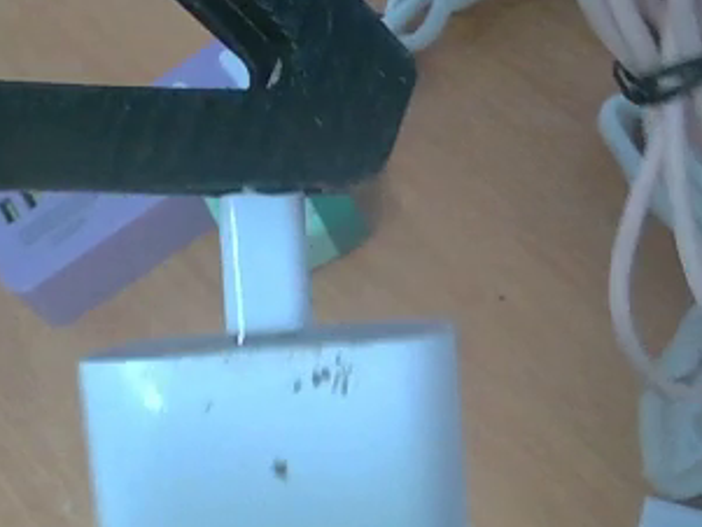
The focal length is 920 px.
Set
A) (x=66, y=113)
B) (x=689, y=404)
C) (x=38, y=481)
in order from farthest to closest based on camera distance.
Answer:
(x=38, y=481), (x=689, y=404), (x=66, y=113)

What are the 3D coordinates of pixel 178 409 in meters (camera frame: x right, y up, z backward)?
(-0.017, -0.014, -0.088)

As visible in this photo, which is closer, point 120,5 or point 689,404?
point 689,404

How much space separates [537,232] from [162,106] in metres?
0.246

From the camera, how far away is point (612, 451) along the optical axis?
282mm

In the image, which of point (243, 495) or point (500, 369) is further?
point (500, 369)

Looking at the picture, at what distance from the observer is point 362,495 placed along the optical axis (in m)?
0.088

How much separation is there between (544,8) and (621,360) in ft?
0.485

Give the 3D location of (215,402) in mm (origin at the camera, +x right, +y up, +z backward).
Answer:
(-13, -14, -89)

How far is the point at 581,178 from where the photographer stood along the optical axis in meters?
0.328

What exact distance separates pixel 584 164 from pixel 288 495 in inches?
10.41

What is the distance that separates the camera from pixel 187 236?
0.342 meters

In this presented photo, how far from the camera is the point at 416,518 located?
0.088 metres

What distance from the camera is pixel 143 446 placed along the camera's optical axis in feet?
0.288

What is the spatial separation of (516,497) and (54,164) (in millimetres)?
226

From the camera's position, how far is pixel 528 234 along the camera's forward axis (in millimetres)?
322

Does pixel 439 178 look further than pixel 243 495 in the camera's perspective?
Yes

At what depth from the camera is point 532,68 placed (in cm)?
35.4

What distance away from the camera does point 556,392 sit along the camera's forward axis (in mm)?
294

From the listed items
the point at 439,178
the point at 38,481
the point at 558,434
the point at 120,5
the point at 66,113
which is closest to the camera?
the point at 66,113

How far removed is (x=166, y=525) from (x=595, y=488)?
0.708 ft

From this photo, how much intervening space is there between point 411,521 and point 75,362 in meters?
0.268

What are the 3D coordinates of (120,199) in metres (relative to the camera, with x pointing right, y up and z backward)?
(-0.082, 0.022, -0.324)
